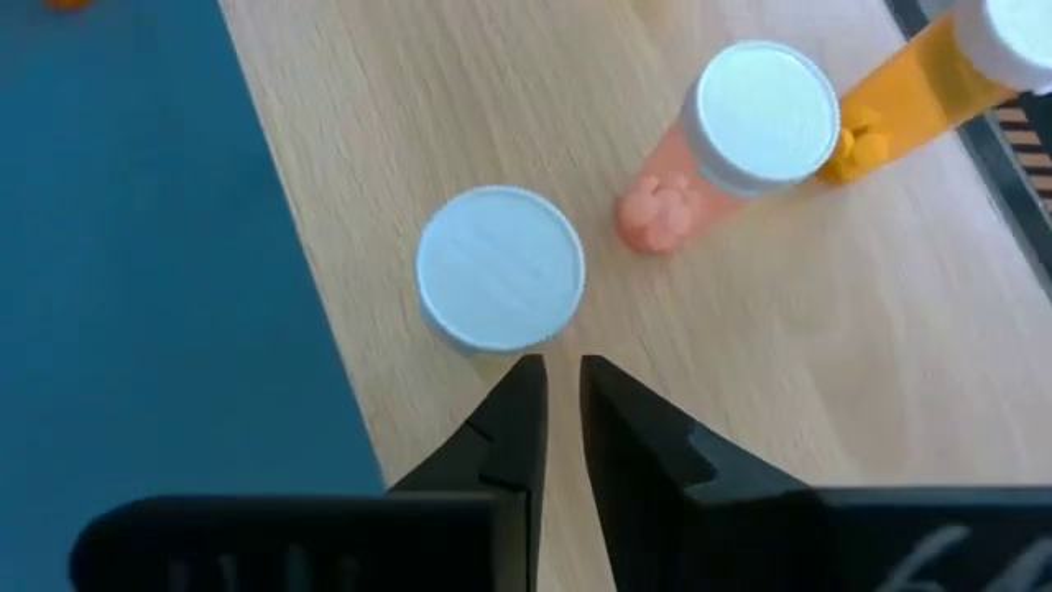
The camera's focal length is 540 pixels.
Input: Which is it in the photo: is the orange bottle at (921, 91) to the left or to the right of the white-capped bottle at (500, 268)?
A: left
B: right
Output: B
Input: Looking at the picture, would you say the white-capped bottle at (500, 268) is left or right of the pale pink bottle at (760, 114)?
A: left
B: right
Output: A
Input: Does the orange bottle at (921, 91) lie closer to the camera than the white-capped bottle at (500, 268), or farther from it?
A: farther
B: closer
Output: A
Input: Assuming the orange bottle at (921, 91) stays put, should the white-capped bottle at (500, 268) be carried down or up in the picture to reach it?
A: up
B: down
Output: A
